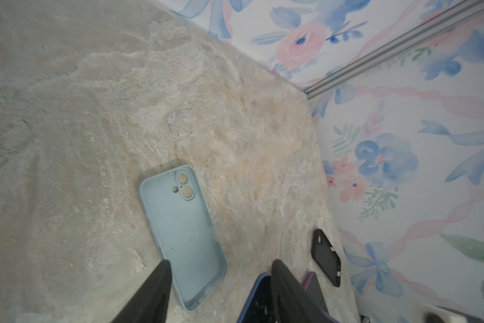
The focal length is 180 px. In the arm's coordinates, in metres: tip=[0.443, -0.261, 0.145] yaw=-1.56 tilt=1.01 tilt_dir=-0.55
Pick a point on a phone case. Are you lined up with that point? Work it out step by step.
Phone case: at (176, 213)
Where the gripper would land if it went straight down: (137, 252)
Offset right in the image: about 0.039 m
Offset up in the image: about 0.039 m
Image right, in the arm's axes = (cos(yaw), sin(yaw)) = (cos(-1.56), sin(-1.56)) = (0.011, -1.000)
Image up, in the arm's axes = (-sin(yaw), cos(yaw)) = (1.000, 0.011)
Move = offset right * image right + offset up * image up = 0.039 * (0.011, -1.000) + 0.039 * (1.000, 0.011) = (0.039, -0.039) m
New position = tip + move = (0.443, -0.261) + (0.039, -0.039) = (0.482, -0.300) m
Distance to move = sqrt(0.039^2 + (-0.039)^2) = 0.055 m
Lined up (within 0.02 m)? 0.055 >= 0.02, so no
